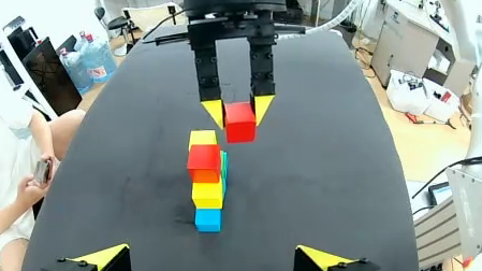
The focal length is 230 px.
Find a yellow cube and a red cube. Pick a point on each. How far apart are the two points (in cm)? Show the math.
Yellow cube: pixel (206, 194), depth ≈ 23.8 cm
Red cube: pixel (239, 117), depth ≈ 22.3 cm
Difference across the image ≈ 8.5 cm
Depth difference = 23.8 - 22.3 = 1.5 cm
Straight-line distance = √(difference across the image² + depth difference²) = √(8.5² + 1.5²) = 8.6 cm
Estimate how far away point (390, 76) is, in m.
1.385
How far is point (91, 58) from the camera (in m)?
1.655
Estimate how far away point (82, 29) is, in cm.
172.0
